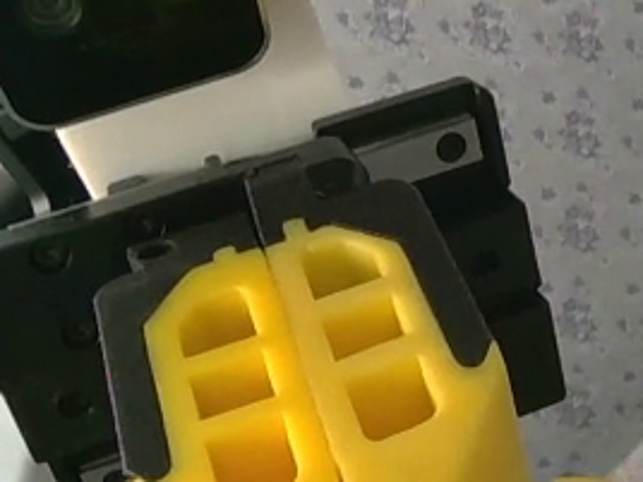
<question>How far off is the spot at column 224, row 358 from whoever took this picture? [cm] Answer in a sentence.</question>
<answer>The spot at column 224, row 358 sits 13.2 centimeters from the camera.</answer>
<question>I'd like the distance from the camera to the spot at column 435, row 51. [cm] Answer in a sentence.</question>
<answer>In this image, the depth of the spot at column 435, row 51 is roughly 79.0 centimeters.</answer>
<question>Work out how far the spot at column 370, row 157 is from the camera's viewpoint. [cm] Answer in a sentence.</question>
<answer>The estimated depth of the spot at column 370, row 157 from the camera is 17.7 centimeters.</answer>
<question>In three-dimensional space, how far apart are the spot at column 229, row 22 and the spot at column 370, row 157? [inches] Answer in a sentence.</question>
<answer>The distance from the spot at column 229, row 22 to the spot at column 370, row 157 is 1.7 inches.</answer>
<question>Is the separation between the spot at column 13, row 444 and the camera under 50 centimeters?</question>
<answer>Yes</answer>
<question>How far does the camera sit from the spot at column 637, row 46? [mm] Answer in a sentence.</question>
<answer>In this image, the depth of the spot at column 637, row 46 is roughly 816 millimeters.</answer>
